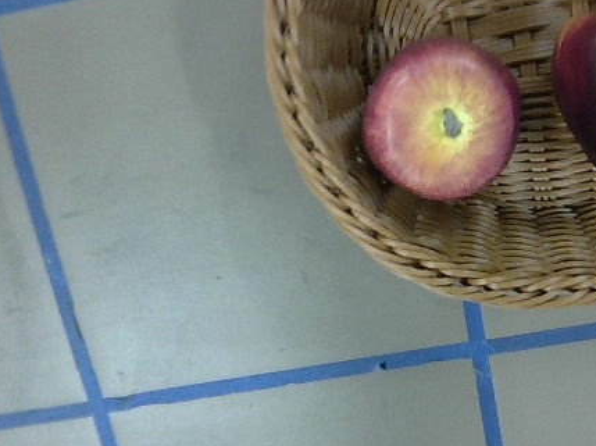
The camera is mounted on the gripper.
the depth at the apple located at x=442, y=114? 11.1 inches.
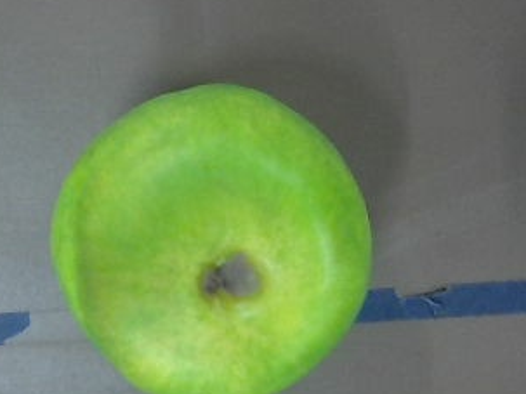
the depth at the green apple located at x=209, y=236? 7.2 inches.
